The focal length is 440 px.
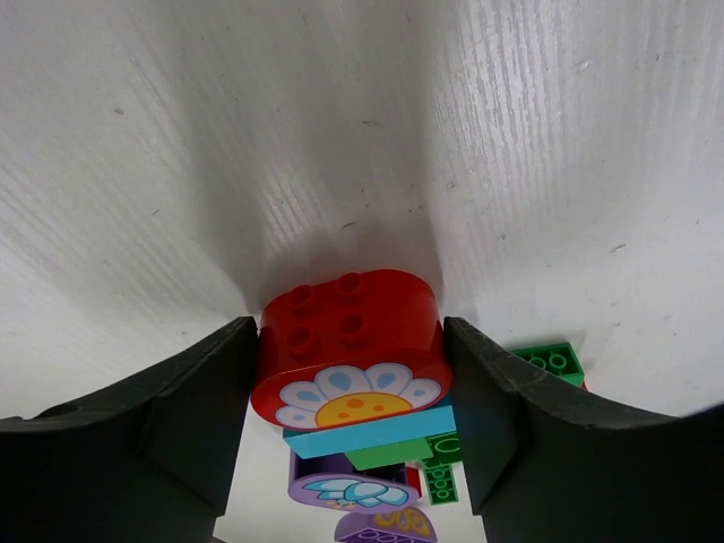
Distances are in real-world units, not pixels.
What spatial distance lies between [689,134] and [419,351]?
3.58 inches

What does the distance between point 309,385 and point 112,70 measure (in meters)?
0.091

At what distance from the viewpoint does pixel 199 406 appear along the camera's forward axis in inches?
3.85

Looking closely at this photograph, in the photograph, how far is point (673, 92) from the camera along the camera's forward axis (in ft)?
0.348

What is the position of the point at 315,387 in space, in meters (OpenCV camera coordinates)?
(-0.015, 0.032, 0.129)

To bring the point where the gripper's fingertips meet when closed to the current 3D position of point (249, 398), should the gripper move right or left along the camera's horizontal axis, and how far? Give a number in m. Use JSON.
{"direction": "left", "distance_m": 0.030}

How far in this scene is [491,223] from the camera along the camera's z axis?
0.132 m

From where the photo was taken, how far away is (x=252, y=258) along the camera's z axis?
0.136 metres

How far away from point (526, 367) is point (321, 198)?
6.8 cm

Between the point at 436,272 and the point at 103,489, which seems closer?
the point at 103,489

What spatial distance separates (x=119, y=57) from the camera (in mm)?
93

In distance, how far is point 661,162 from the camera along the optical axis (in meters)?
0.120

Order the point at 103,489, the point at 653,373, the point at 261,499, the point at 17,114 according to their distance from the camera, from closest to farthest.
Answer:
the point at 103,489, the point at 17,114, the point at 653,373, the point at 261,499

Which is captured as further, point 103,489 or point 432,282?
point 432,282

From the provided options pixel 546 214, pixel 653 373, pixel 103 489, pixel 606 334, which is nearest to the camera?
pixel 103 489

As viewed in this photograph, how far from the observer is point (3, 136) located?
4.08 inches

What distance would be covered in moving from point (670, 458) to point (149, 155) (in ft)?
0.384

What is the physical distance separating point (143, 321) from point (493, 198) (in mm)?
123

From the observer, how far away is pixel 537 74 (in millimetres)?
101

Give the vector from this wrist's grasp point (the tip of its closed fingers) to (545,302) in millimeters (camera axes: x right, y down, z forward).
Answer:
(71, -7, 10)

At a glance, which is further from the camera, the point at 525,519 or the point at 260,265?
the point at 260,265

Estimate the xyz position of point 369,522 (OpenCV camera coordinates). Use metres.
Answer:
(0.002, 0.147, 0.265)

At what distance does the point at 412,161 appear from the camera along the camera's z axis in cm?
11.5

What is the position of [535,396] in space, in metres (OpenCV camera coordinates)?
(0.030, 0.021, 0.079)

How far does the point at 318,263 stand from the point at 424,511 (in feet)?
0.846

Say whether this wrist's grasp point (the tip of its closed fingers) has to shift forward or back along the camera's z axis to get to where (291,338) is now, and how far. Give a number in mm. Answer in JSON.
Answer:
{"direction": "back", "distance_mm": 21}

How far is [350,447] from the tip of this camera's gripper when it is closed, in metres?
0.045
